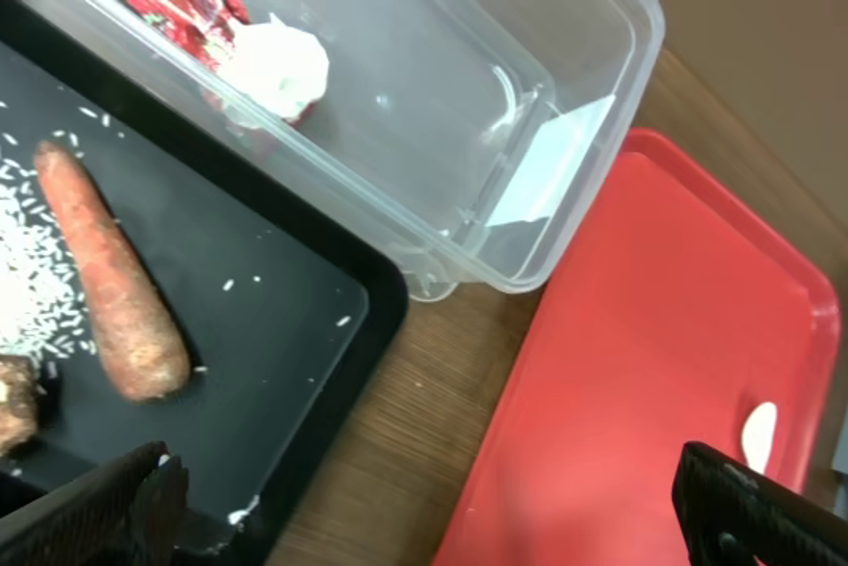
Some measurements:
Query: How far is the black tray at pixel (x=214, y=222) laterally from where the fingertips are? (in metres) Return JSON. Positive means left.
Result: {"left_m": 0.113}
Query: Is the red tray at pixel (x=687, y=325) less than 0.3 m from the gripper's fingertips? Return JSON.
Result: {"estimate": false}
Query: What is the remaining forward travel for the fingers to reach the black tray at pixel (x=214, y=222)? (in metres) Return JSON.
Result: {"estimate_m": 0.190}
